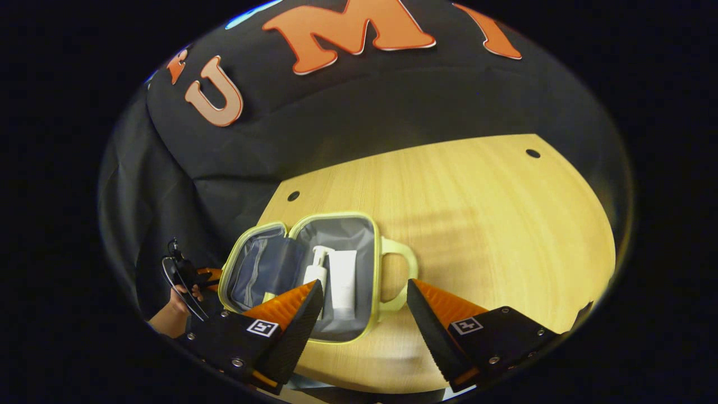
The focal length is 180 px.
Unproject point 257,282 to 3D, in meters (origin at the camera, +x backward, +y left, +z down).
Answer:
(-0.334, 0.239, 0.198)

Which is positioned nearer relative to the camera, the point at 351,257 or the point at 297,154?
the point at 351,257

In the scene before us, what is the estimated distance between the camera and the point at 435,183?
0.44 meters

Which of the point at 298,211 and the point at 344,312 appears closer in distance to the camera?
the point at 344,312

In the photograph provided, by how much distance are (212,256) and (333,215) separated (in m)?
0.69

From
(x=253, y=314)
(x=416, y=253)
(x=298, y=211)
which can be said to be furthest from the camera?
(x=298, y=211)

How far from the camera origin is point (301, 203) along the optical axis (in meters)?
0.57

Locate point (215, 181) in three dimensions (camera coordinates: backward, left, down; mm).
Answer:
(-635, 685, -136)

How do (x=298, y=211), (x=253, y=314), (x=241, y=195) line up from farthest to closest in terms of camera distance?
(x=241, y=195)
(x=298, y=211)
(x=253, y=314)

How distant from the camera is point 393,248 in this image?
32.4cm

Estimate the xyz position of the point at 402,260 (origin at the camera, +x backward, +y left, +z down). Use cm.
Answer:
(-32.4, -8.0, 11.5)

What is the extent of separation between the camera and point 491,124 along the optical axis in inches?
16.12

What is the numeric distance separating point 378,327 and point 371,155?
0.56 m

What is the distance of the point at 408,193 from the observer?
17.59 inches

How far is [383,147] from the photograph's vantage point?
1.817 ft

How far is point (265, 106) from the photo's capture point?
39.5 centimetres

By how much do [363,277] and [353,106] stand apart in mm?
471

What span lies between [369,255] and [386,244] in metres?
0.04

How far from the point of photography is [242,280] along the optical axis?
0.35 m

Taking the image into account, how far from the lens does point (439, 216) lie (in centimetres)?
36.8

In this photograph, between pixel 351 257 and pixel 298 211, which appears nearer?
pixel 351 257

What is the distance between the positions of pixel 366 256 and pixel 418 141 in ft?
1.40

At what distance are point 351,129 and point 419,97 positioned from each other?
0.23m
